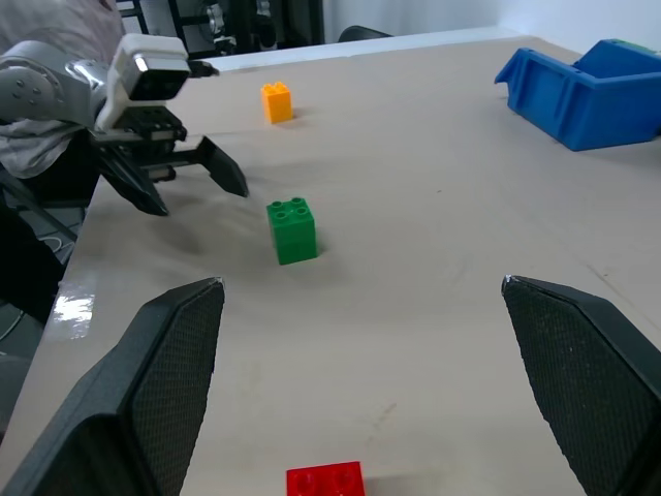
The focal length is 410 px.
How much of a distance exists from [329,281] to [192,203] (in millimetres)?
185

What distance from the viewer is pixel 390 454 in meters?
0.212

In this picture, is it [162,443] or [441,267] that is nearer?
[162,443]

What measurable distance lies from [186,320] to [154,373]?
0.048ft

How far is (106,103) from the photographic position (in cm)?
32.8

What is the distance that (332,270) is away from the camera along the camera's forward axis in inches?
12.91

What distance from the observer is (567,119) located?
456 millimetres

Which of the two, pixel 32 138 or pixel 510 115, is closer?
pixel 510 115

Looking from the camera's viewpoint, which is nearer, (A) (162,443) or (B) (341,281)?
(A) (162,443)

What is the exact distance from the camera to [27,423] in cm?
24.2

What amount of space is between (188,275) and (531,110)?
467 millimetres

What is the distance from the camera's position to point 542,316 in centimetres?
8.4

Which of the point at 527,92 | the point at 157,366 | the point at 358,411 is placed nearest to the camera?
the point at 157,366

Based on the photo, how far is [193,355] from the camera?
0.260ft

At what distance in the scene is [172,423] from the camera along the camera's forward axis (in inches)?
2.71

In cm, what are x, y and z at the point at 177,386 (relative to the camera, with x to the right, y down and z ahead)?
(-2.5, 2.5, 7.1)

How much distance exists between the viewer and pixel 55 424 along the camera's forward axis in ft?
0.182

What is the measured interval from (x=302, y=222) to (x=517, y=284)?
226 mm

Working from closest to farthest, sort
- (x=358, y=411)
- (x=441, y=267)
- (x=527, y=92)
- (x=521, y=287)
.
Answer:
(x=521, y=287), (x=358, y=411), (x=441, y=267), (x=527, y=92)

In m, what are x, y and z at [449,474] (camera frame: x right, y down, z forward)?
(0.065, 0.115, 0.201)

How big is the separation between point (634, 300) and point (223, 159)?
35.0 centimetres

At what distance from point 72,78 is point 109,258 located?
16.3 centimetres

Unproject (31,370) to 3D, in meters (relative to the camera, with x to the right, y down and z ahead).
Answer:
(-0.197, 0.084, 0.272)
